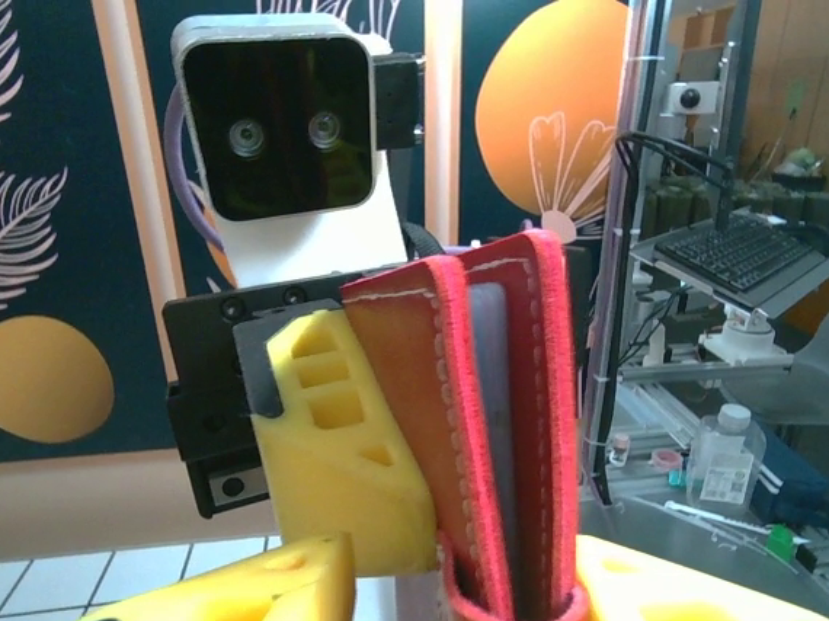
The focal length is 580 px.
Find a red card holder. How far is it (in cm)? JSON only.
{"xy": [407, 311], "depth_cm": 8.3}
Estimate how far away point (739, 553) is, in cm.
78.1
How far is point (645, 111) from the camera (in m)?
0.696
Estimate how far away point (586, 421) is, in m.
0.886
